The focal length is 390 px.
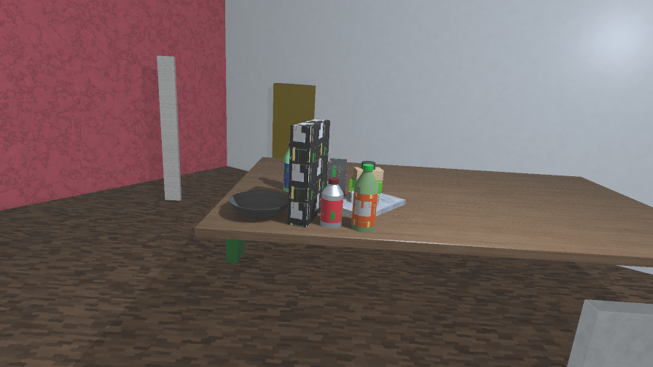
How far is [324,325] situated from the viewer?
6.775 feet

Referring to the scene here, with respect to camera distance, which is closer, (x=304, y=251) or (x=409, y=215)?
(x=409, y=215)

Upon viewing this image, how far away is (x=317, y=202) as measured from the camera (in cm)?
119.4

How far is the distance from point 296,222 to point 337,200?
0.441 feet

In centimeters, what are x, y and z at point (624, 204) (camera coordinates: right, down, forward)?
(114.9, 8.3, 151.8)

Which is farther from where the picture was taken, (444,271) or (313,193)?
(444,271)

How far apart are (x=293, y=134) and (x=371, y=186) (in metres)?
0.254

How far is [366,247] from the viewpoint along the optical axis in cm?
107.1

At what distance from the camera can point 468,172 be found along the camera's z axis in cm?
190.3

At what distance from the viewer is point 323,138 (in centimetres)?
117.4

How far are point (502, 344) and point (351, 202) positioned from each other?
1.306 meters

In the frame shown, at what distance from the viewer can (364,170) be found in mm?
1087

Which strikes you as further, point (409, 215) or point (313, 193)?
point (409, 215)

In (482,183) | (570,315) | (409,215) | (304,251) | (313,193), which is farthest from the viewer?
(304,251)

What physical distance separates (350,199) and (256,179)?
0.443 m

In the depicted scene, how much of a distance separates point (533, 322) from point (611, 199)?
37.07 inches

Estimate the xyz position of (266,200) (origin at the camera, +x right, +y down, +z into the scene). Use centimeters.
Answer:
(-19.3, 5.5, 126.5)

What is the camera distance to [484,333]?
81.69 inches

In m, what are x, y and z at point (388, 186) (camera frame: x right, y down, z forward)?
(0.247, 0.013, 1.581)

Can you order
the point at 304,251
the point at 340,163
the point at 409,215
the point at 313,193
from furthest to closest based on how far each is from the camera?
the point at 304,251
the point at 340,163
the point at 409,215
the point at 313,193

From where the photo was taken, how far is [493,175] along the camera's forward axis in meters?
1.887

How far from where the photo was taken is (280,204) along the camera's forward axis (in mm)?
1238

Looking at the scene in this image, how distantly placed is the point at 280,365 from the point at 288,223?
3.138 feet
